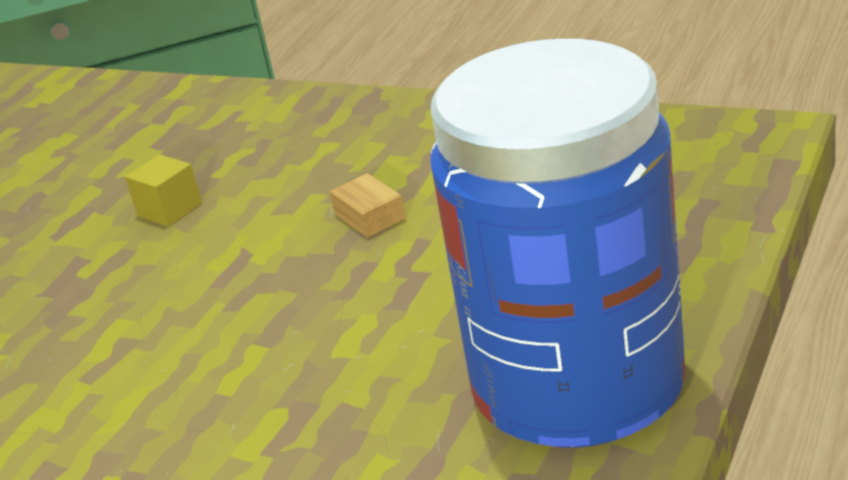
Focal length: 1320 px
[INFO] the cube seen at <163, 190> camera range: 59.6 cm
[INFO] distance from camera to the block seen at <368, 205>: 56.5 cm
[INFO] the jar seen at <561, 239> depth: 38.8 cm
[INFO] farther of the point at <696, 323> and the point at <643, 200>: the point at <696, 323>
[INFO] Distance (the point at <643, 200>, the cube seen at <163, 190>): 27.4 cm
[INFO] distance from camera to the point at <462, 111>: 39.6 cm
[INFO] lens-to-point at <558, 223> distance: 38.5 cm
